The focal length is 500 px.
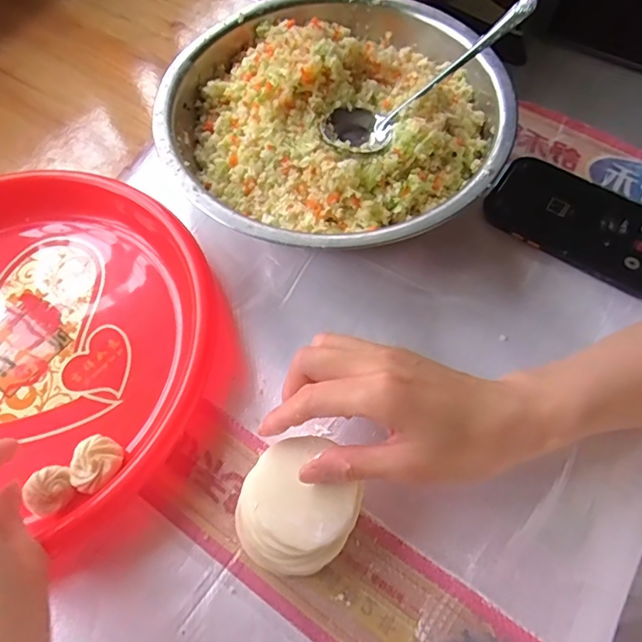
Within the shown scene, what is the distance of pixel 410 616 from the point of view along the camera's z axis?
12.03 inches

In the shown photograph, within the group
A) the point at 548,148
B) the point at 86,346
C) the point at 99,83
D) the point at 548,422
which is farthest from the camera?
the point at 99,83

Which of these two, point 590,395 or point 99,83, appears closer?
point 590,395

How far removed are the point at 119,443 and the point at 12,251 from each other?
0.626 feet

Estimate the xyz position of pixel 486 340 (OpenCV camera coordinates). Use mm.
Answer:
(124, 14, 373)

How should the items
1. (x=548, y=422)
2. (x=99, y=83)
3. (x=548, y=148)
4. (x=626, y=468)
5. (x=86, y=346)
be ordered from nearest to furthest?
1. (x=548, y=422)
2. (x=626, y=468)
3. (x=86, y=346)
4. (x=548, y=148)
5. (x=99, y=83)

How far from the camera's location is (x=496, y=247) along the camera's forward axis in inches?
16.32

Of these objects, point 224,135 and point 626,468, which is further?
point 224,135

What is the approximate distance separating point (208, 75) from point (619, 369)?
1.301 ft

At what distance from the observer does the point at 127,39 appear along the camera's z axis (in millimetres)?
553

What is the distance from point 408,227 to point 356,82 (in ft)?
0.456

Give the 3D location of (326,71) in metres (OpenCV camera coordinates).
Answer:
(0.004, -0.191, 0.369)

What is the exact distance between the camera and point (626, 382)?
298 millimetres

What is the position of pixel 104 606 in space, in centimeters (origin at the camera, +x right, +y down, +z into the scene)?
(-12.9, 17.0, 31.3)

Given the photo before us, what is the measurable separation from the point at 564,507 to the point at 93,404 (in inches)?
12.71

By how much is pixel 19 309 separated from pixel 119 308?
78mm

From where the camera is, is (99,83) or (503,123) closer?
(503,123)

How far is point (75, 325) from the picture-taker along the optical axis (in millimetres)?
389

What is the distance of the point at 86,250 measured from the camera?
16.29 inches

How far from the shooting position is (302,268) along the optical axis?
0.405 m

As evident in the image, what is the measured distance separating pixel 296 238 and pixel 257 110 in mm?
127

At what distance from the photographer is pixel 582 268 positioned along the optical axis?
0.399 m

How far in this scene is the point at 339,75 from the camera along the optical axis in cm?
37.1
